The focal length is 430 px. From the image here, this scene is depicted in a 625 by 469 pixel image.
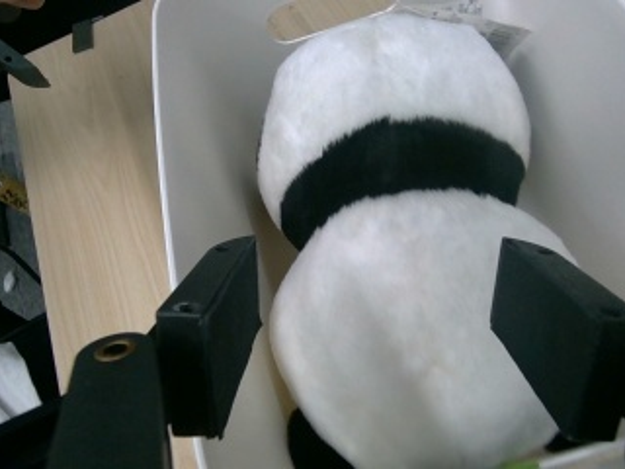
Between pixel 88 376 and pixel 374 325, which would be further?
pixel 374 325

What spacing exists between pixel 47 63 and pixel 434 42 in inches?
16.92

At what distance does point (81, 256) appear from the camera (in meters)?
0.339

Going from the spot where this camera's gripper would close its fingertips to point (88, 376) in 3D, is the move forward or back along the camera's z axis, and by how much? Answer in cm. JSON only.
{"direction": "back", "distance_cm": 5.0}

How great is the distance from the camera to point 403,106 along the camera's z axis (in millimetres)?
182

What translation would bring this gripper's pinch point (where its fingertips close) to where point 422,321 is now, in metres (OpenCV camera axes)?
(0.024, 0.024, 0.036)

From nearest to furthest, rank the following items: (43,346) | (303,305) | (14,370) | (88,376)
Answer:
1. (88,376)
2. (303,305)
3. (14,370)
4. (43,346)

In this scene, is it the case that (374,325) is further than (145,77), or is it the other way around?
(145,77)

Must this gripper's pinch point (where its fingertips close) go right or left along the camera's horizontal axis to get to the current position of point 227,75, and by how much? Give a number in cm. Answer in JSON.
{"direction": "left", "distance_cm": 6.6}

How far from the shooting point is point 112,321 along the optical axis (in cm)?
30.9

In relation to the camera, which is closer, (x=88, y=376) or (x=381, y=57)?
(x=88, y=376)

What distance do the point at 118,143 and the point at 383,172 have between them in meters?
0.294

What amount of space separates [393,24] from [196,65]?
10.8 centimetres

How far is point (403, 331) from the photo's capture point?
0.149 metres

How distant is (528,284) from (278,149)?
0.473 ft

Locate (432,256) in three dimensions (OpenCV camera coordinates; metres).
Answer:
(0.044, 0.008, 0.154)

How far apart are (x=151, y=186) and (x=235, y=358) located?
11.90 inches

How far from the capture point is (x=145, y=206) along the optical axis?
348mm

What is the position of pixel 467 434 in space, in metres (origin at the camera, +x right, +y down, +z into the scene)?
(0.053, 0.068, 0.141)

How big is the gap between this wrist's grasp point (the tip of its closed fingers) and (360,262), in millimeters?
48

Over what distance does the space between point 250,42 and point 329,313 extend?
0.184 meters

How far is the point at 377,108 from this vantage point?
0.184m

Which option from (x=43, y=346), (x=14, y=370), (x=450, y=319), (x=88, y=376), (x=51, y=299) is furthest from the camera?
(x=43, y=346)

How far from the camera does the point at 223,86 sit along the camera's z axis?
0.255 m

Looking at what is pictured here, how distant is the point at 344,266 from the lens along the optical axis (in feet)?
0.530

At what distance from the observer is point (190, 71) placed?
0.748ft

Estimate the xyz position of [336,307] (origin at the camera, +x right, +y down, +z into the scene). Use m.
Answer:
(0.009, 0.028, 0.160)
